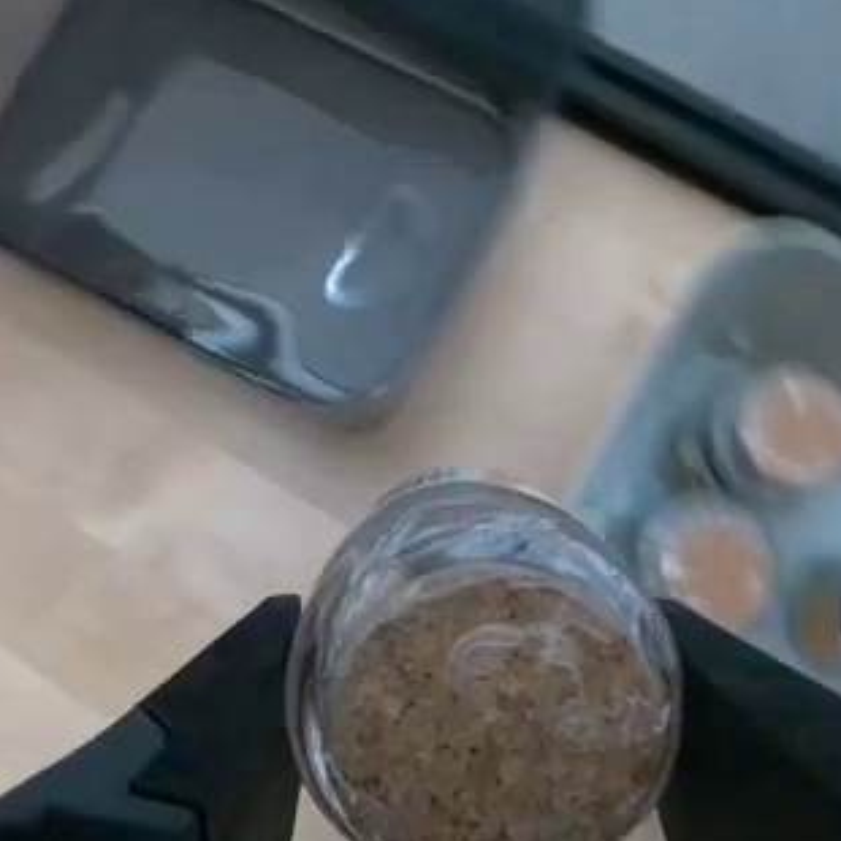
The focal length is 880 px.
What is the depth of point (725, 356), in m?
0.230
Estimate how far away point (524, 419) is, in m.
0.290
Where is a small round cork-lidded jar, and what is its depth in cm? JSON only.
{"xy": [481, 685], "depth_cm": 7.9}
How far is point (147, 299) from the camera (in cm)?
30.0
